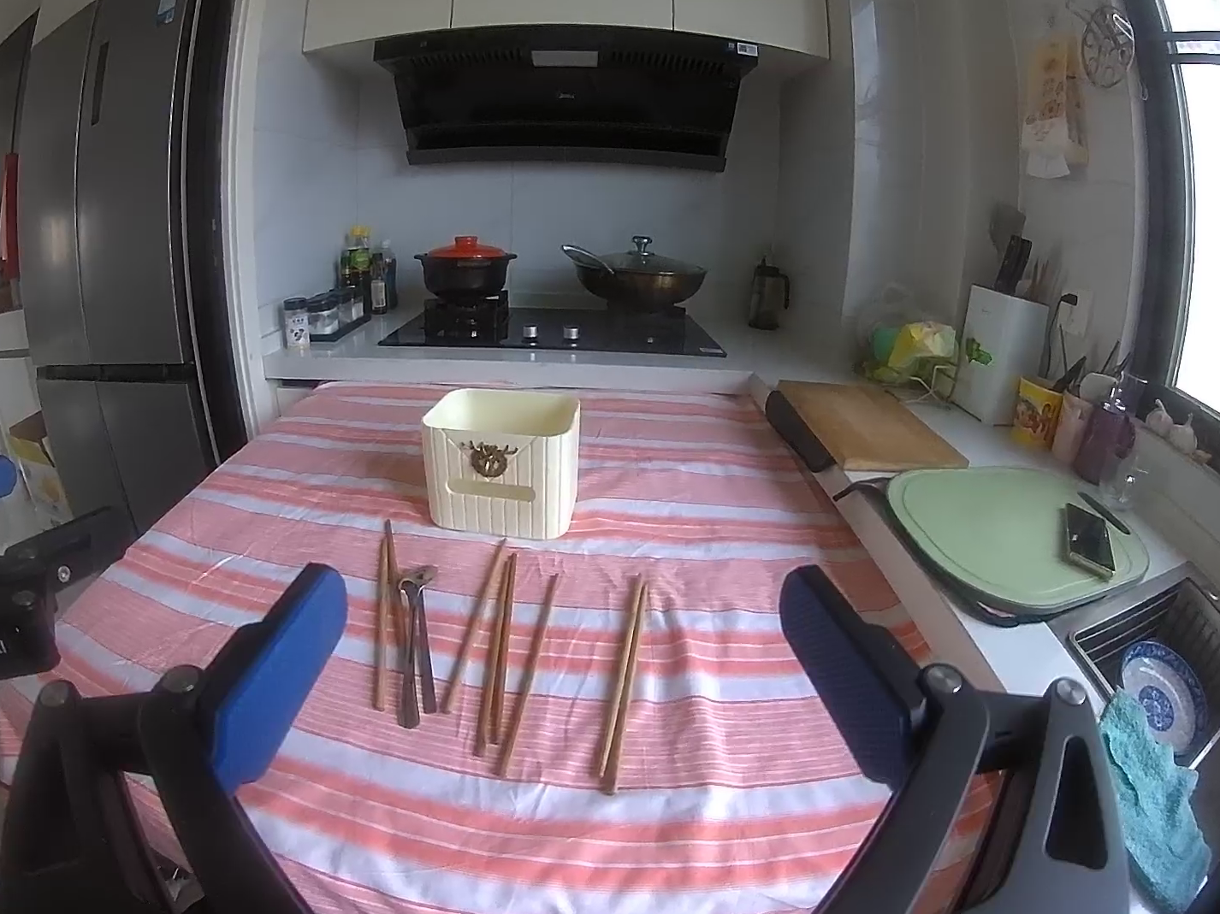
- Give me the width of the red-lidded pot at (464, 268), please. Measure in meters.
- 0.221 meters.
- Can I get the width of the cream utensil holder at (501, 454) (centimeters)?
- 16.3 centimeters.
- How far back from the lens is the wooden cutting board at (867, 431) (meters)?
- 0.661 meters.
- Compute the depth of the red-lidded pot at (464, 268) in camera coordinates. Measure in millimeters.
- 1171 millimeters.
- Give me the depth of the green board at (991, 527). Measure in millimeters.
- 426 millimeters.
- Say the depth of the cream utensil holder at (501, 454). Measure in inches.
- 20.7 inches.
